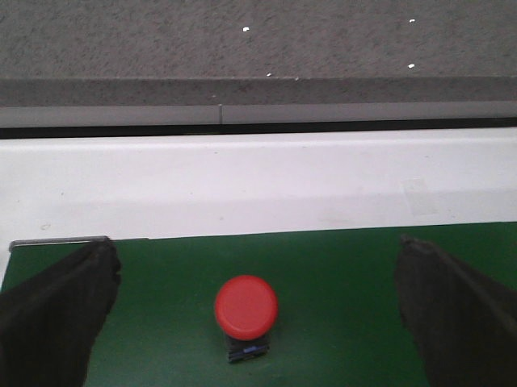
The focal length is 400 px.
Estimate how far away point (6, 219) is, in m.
0.409
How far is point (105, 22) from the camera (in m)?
0.447
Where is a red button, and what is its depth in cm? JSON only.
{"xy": [246, 304], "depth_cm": 25.1}
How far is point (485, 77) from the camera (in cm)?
43.0
